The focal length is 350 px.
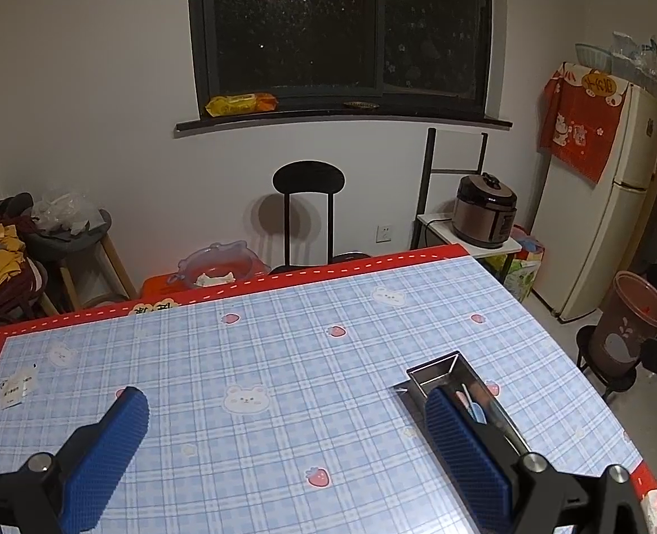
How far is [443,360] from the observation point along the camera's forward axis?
468 millimetres

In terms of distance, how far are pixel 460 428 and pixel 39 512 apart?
4.28 inches

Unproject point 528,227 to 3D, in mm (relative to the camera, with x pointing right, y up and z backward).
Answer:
(1292, 272, -1958)

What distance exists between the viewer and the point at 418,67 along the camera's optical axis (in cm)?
139.4

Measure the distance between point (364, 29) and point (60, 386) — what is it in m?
1.550

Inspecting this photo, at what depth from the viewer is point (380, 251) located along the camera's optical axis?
5.655 ft

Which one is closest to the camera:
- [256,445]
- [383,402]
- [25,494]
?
[25,494]

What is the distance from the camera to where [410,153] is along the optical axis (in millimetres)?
1466

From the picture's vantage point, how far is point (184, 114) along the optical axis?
3.491 feet

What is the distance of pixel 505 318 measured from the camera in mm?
603

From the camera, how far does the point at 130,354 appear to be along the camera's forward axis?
0.487 metres

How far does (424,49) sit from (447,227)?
2.800ft

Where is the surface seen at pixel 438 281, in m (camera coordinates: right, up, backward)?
(0.227, -0.026, -0.688)

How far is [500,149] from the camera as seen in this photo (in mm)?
1617

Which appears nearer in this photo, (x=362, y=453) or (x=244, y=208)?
(x=362, y=453)

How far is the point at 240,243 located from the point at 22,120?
103.8cm

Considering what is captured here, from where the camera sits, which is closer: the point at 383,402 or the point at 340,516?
the point at 340,516

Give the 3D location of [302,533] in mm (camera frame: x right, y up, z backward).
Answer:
(-19, -288, -295)

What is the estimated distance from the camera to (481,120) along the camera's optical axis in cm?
148.8

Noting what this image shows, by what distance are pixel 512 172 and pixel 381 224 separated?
87.4 centimetres

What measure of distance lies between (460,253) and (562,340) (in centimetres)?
133.7

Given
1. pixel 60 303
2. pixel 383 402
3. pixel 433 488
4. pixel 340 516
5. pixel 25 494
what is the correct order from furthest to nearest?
1. pixel 60 303
2. pixel 383 402
3. pixel 433 488
4. pixel 340 516
5. pixel 25 494

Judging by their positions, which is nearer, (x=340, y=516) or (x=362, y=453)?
(x=340, y=516)
